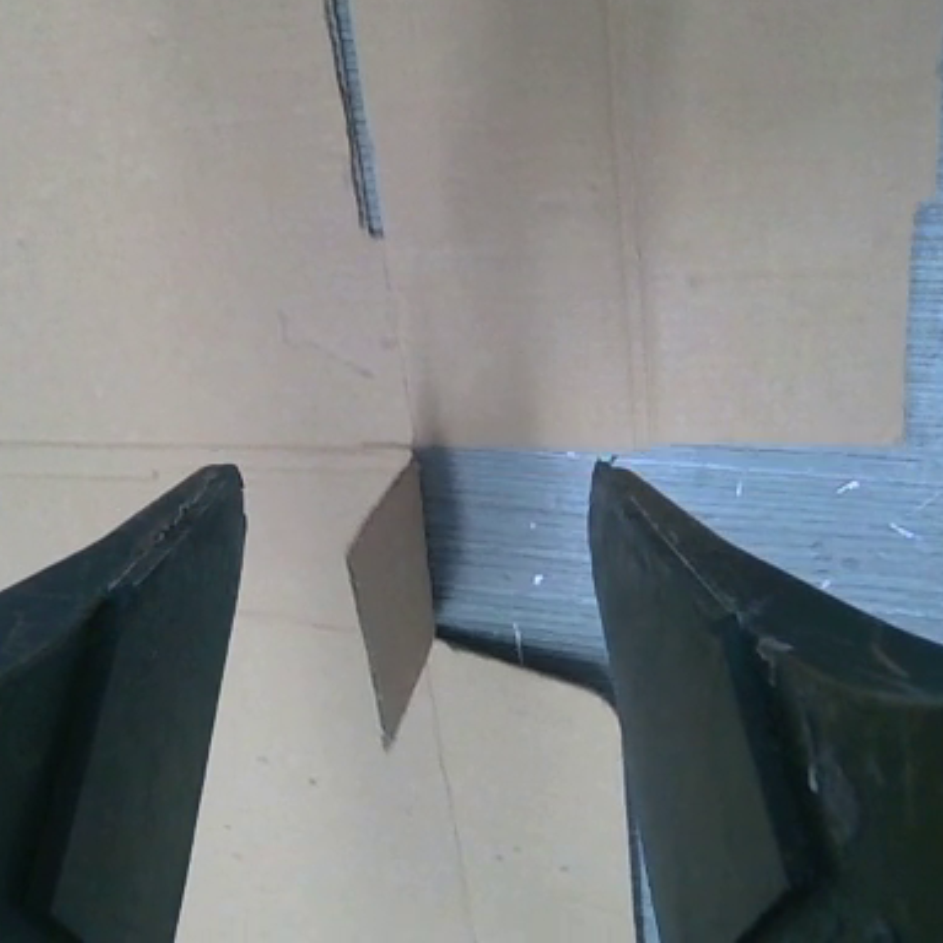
I need to move sideways to line up with the box at (92, 133), and the move is 8.7 centimetres left.
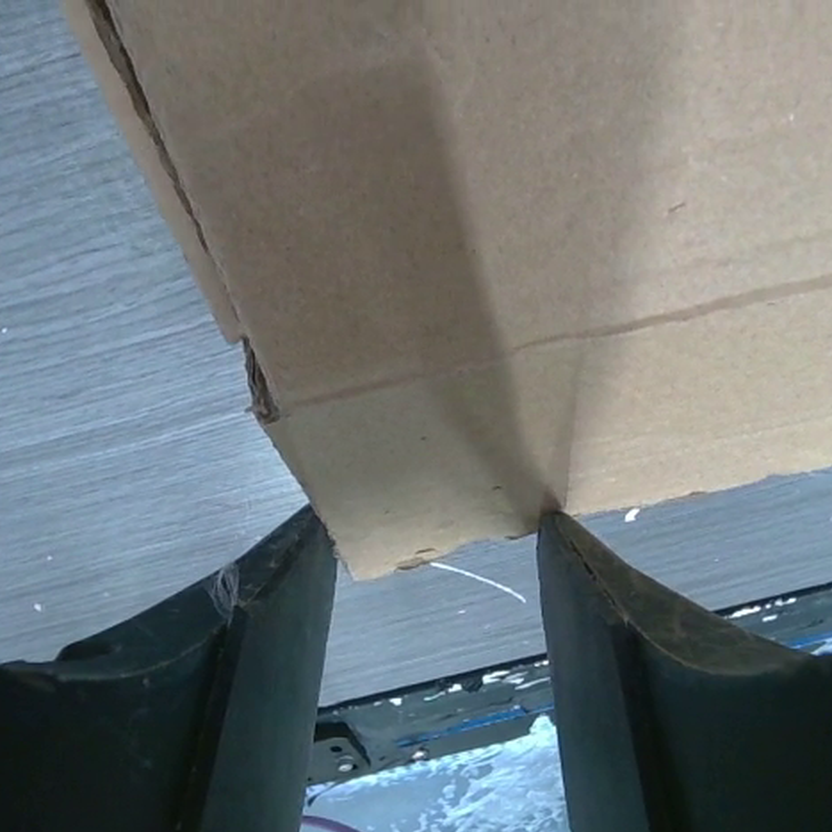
I need to move sideways to line up with the paper box at (583, 214), and the move is 2.3 centimetres right.
